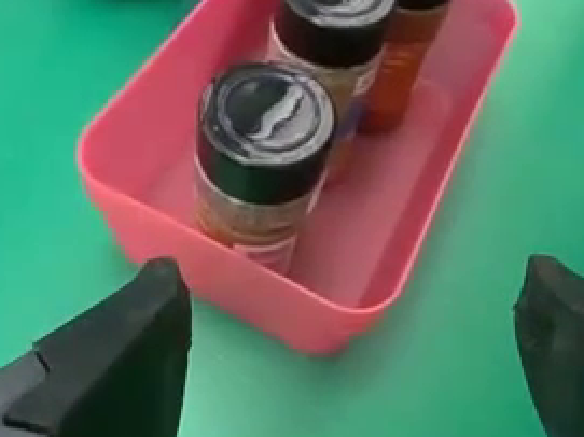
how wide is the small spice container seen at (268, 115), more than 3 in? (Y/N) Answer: N.
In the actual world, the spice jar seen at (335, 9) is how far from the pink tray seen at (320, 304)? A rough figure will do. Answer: 4 in.
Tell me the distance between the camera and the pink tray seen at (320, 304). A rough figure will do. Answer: 9 in.
